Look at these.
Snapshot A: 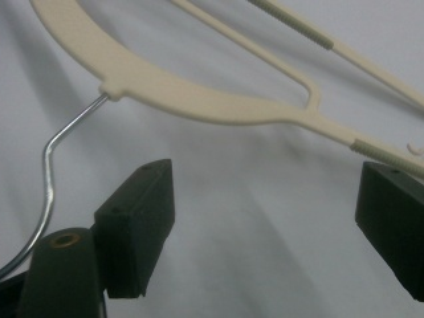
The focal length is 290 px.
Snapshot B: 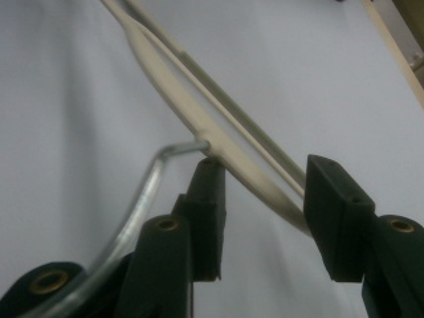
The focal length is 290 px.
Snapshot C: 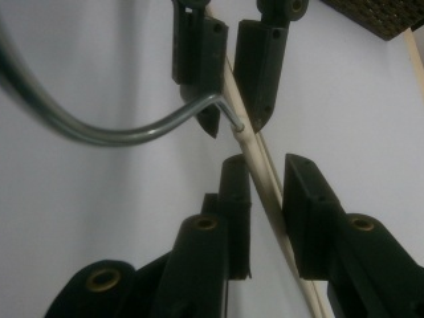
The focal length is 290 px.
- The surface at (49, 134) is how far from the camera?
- approximately 15.3 centimetres
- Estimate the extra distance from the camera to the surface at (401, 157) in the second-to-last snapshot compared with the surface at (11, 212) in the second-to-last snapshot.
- approximately 14.6 centimetres
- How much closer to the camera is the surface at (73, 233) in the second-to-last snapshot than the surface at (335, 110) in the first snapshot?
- 3.9 centimetres
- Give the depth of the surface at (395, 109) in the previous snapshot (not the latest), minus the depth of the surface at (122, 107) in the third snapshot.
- 14.1 centimetres
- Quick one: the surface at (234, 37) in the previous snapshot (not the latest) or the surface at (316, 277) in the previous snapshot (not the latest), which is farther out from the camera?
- the surface at (234, 37) in the previous snapshot (not the latest)
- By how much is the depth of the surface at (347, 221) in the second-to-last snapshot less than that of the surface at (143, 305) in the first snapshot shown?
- 4.3 centimetres
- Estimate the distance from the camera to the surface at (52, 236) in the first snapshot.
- approximately 7.0 centimetres
